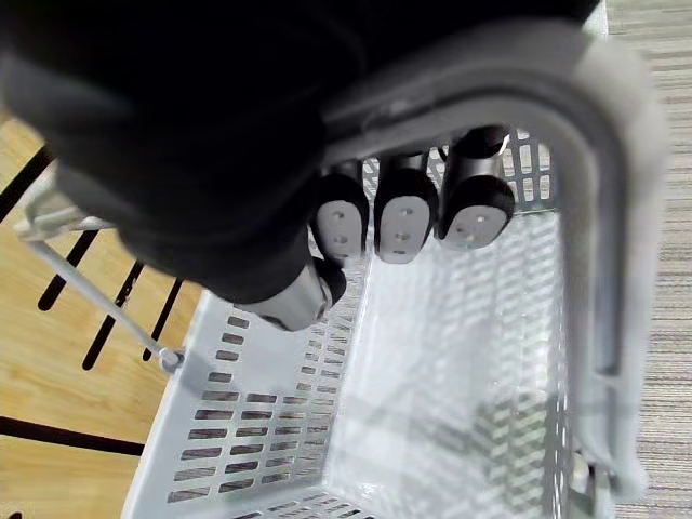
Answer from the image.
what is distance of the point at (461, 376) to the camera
About 325 millimetres.

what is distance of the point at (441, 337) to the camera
About 345 millimetres.

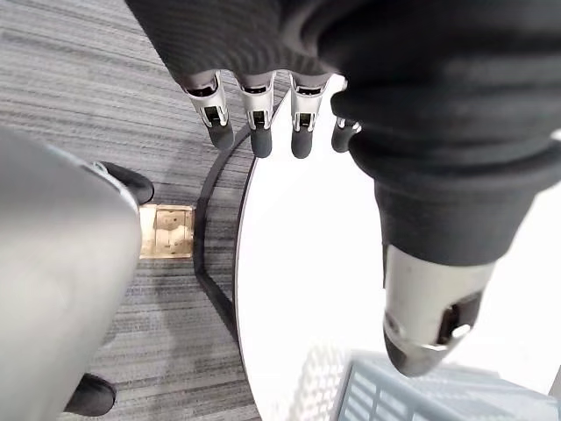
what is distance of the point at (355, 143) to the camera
About 71 millimetres.

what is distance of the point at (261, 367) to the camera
About 276 millimetres.

